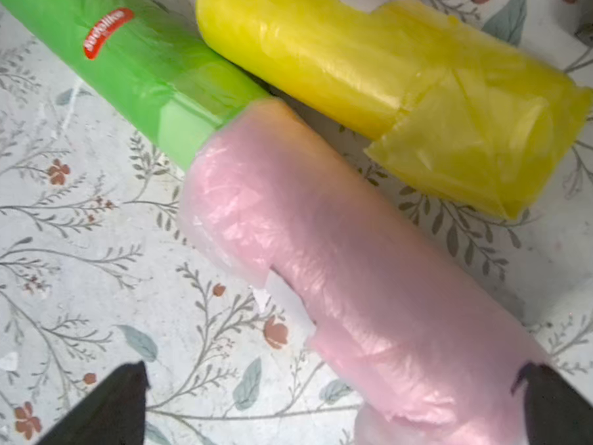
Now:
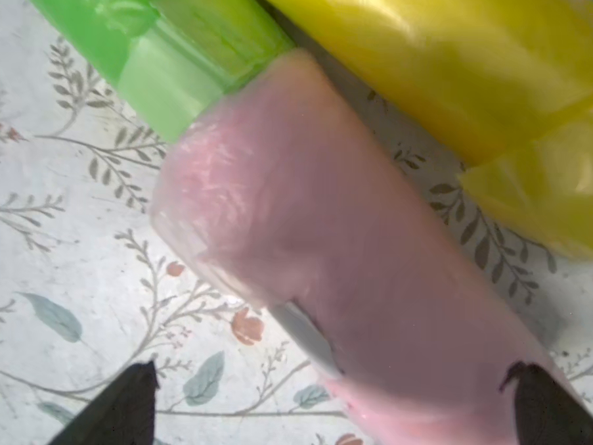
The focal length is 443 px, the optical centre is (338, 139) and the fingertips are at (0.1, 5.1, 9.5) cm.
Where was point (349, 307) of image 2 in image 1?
[311, 267]
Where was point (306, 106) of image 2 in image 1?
[269, 129]
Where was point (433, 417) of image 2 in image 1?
[384, 347]
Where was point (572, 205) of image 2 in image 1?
[455, 159]
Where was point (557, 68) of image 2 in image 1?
[417, 63]
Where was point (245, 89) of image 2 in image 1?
[227, 124]
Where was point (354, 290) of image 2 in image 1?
[314, 253]
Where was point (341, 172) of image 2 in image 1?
[294, 168]
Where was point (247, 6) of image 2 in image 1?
[236, 77]
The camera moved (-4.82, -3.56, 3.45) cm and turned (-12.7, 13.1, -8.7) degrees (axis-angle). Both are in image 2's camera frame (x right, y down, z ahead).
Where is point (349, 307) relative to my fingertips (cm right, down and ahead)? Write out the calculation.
In image 1: (311, 267)
Lens distortion: small
With the camera's turn undone = (311, 267) rotated by (12.7, -13.1, 8.7) degrees = (197, 155)
Shift in x = 197 - 349 = -152 px
Pixels from centre = 197 - 338 = -141 px
Depth = (focal length * move right - pixels from centre * move ahead) / shift = (443 * (-4.82) - (-141) * 3.45) / (-152) = (-2135.26 - (-486.45)) / (-152) = -1648.81 / (-152) = 10.8 cm
Right of the camera: about 0.3 cm
Down from the camera: about 3.9 cm
Offset = (right, down, depth) - fingertips = (0.3, 3.9, 10.8) - (0.1, 5.1, 9.5) = (0.2, -1.2, 1.3) cm
Between the fingers? no
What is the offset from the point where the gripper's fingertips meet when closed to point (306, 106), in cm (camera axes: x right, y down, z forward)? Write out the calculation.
In image 1: (269, 129)
Lens distortion: small
With the camera's turn undone = (269, 129) rotated by (12.7, -13.1, 8.7) degrees = (166, 5)
Shift in x = 166 - 306 = -140 px
Pixels from centre = 166 - 338 = -172 px
Depth = (focal length * move right - pixels from centre * move ahead) / shift = (443 * (-4.82) - (-172) * 3.45) / (-140) = (-2135.26 - (-593.4)) / (-140) = -1541.86 / (-140) = 11.0 cm
Right of the camera = (x - centre x) * depth / focal length = (306 - 338) * 11.0 / 443 = -0.8 cm
Down from the camera = (y - centre y) * depth / focal length = (106 - 139) * 11.0 / 443 = -0.8 cm
Offset = (right, down, depth) - fingertips = (-0.8, -0.8, 11.0) - (0.1, 5.1, 9.5) = (-0.9, -5.9, 1.5) cm
Between the fingers? no
